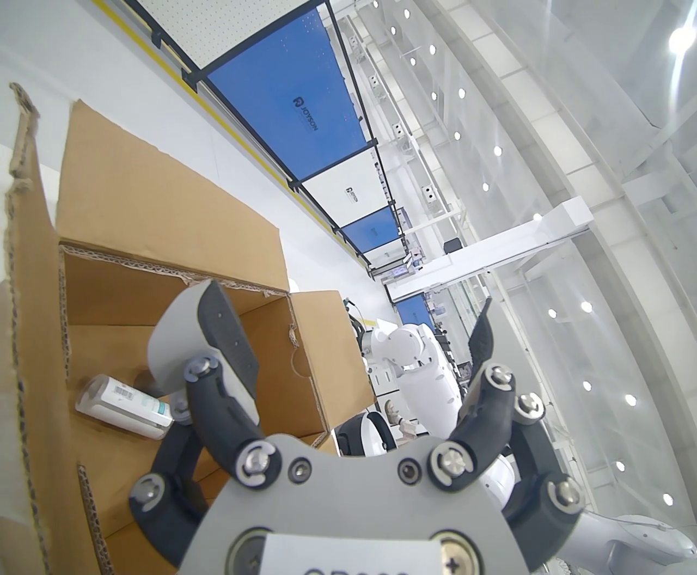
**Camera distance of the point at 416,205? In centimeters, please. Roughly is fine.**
Roughly 660 cm from the viewpoint.

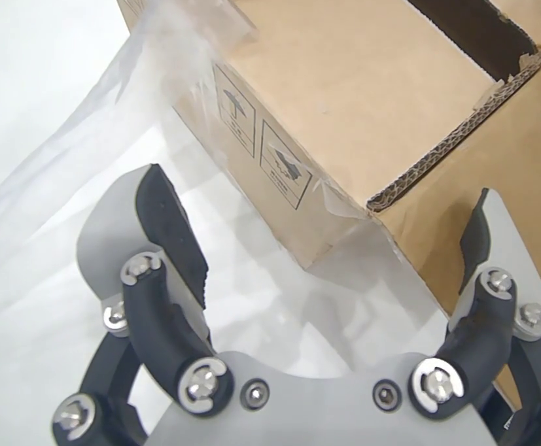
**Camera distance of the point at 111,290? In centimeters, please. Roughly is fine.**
Roughly 9 cm from the viewpoint.

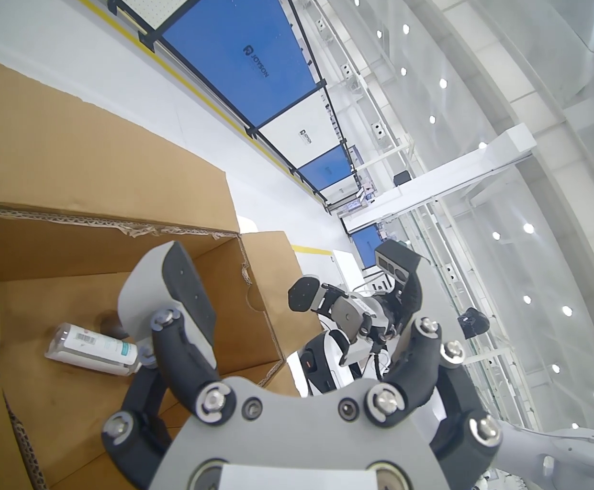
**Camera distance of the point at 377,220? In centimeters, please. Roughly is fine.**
Roughly 582 cm from the viewpoint.

